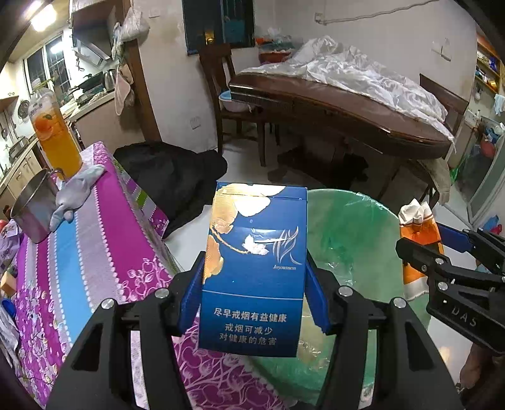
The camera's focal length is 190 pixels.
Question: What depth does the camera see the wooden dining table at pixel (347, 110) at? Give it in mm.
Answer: about 421 mm

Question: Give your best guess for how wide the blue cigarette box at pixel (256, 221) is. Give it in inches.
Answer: about 2.1 in

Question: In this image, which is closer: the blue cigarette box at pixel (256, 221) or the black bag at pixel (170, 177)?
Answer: the blue cigarette box

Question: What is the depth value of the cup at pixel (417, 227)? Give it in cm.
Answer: about 12.1 cm

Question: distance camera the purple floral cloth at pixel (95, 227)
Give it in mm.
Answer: about 224 mm

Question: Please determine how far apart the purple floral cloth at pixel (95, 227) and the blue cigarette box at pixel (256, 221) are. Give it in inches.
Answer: about 10.9 in

